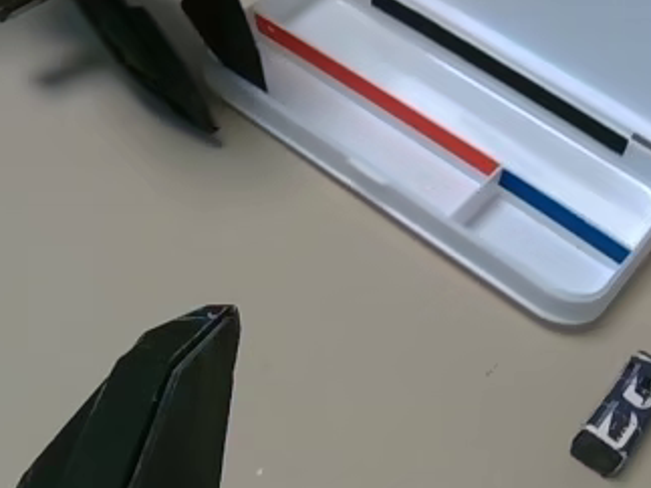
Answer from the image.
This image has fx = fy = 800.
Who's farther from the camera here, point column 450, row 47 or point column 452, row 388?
point column 450, row 47

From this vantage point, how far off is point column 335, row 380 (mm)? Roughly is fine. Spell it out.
two hundred fifty-seven millimetres

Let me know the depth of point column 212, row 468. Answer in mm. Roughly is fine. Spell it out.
one hundred ten millimetres

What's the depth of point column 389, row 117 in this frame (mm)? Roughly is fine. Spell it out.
three hundred thirty-eight millimetres

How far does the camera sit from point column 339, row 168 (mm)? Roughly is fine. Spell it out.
three hundred sixteen millimetres

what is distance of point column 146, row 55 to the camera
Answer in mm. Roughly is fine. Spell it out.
three hundred fifteen millimetres

